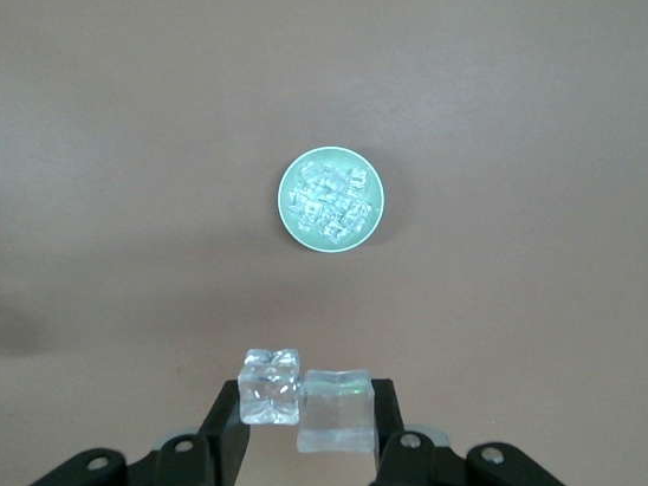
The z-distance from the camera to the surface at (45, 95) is 0.619 m.
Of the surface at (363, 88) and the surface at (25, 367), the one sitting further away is the surface at (25, 367).
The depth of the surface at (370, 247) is 0.636 m.
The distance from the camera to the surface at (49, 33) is 0.605 m.
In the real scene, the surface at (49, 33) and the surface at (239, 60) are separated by 0.254 m, point to point.
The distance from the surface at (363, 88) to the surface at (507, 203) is 0.251 m.
